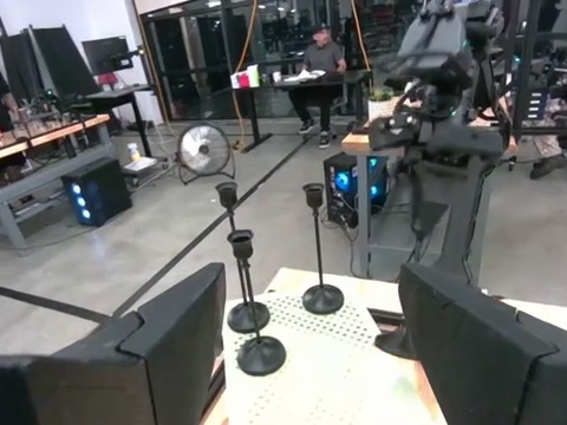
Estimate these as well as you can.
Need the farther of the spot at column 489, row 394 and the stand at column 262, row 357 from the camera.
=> Looks like the stand at column 262, row 357.
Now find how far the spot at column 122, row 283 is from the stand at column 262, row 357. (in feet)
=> About 7.4 feet apart.
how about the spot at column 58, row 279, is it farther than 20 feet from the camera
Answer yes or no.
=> no
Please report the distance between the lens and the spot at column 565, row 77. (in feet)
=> Somewhere near 5.7 feet.
